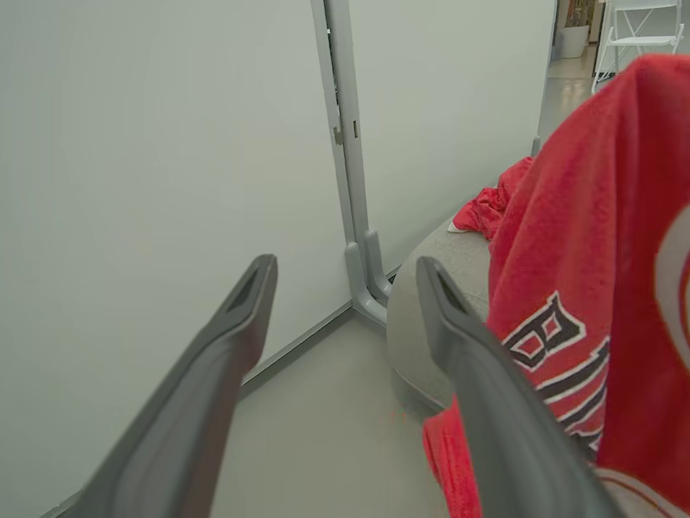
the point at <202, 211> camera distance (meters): 0.555
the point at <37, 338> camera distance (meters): 0.449
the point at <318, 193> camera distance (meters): 0.707
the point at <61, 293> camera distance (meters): 0.454
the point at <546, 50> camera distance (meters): 1.163
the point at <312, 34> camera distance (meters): 0.585
